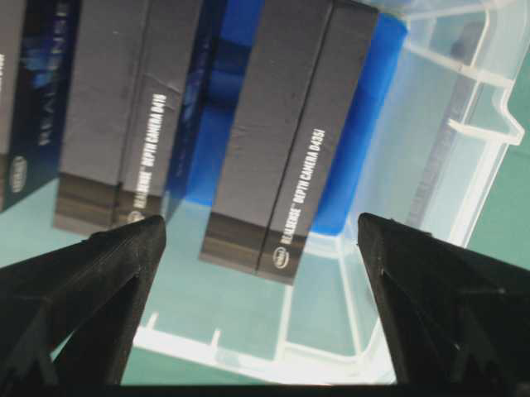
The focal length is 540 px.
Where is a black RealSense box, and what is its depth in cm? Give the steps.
Pixel: (291, 29)
Opposite edges: (234, 120), (293, 137)
Size in the image = sqrt((293 - 234)^2 + (137 - 120)^2) = 61 px
Actual size: about 3.0 cm
Distance = focal length * actual size / size in the image = 540 * 3.0 / 61 = 26.6 cm
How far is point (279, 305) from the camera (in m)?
0.288
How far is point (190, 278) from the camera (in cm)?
29.5
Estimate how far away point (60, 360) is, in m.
0.119
